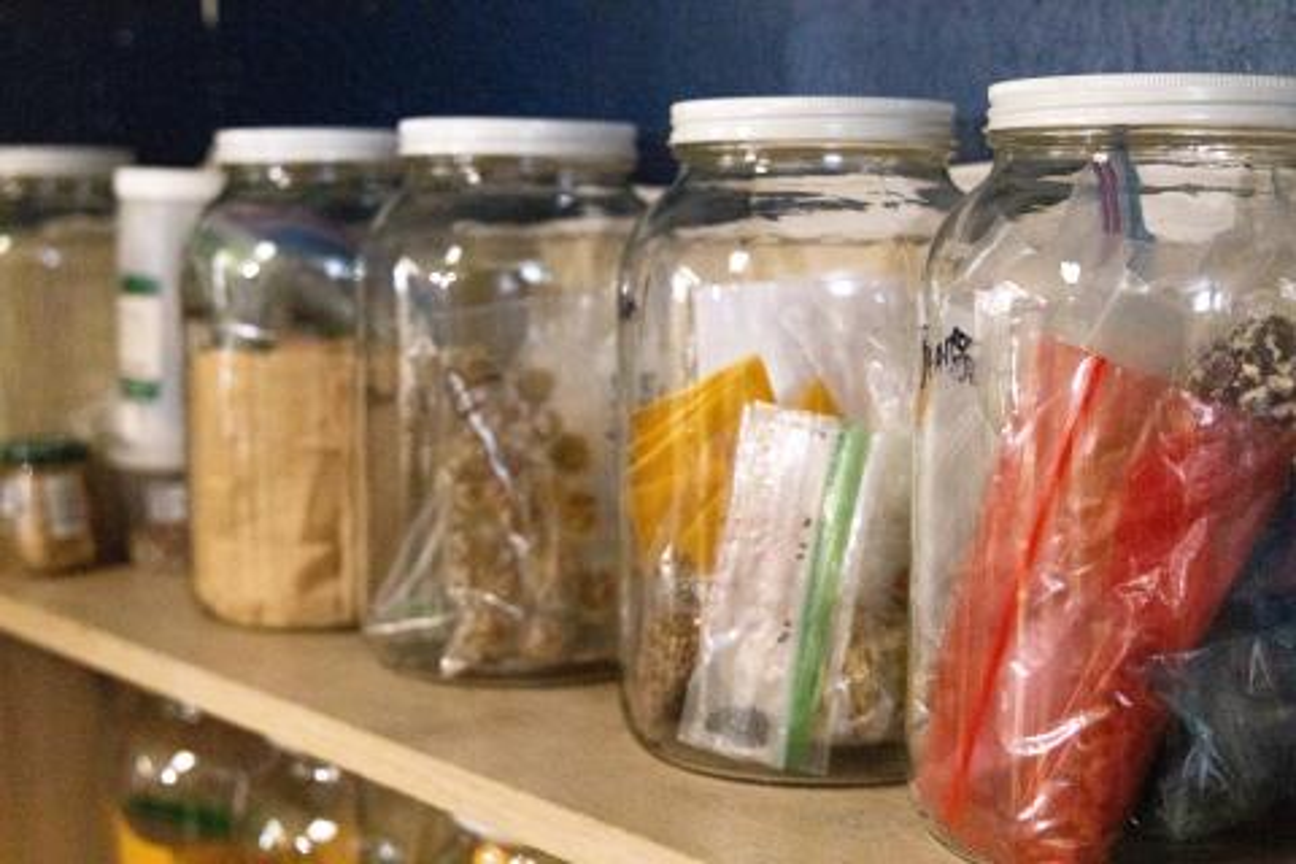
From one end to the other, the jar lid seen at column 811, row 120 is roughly 0.108 meters.
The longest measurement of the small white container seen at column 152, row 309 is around 0.152 meters.
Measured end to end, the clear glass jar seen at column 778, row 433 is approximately 0.265 meters.
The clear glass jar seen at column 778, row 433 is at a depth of 1.027 meters.
